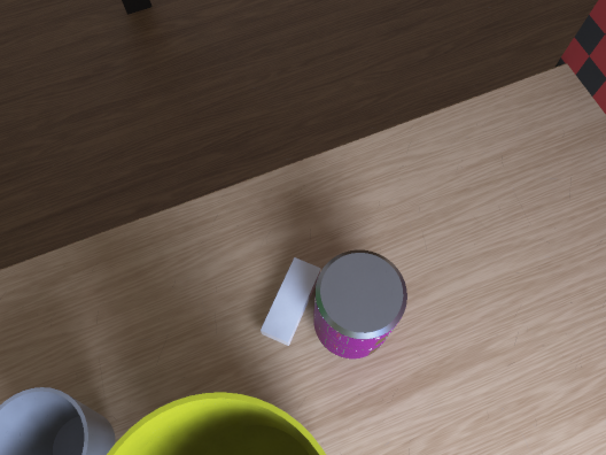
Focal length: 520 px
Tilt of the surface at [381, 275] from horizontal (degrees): 0°
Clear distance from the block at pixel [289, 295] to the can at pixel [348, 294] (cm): 1 centimetre
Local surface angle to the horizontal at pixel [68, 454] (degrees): 0°
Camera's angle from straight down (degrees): 23°
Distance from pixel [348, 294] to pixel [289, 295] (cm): 11 centimetres
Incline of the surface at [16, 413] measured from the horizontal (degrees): 82°
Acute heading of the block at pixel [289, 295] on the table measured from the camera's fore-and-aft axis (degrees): 25°
